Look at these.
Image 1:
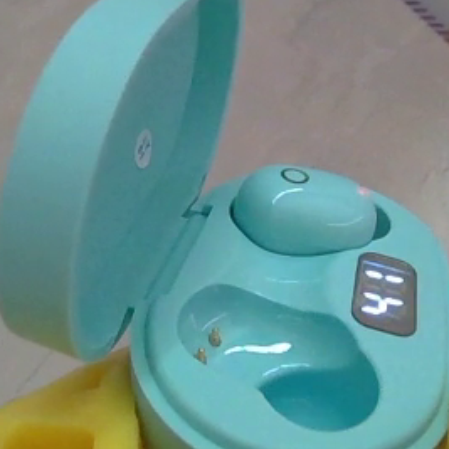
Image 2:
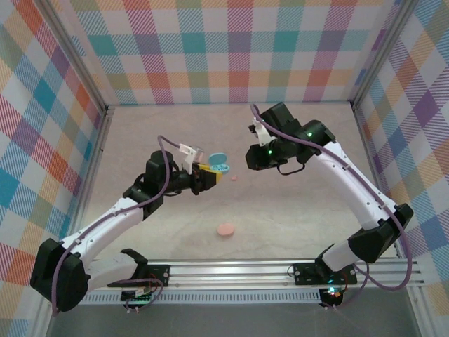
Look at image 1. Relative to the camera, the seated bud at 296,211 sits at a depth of 93 millimetres.
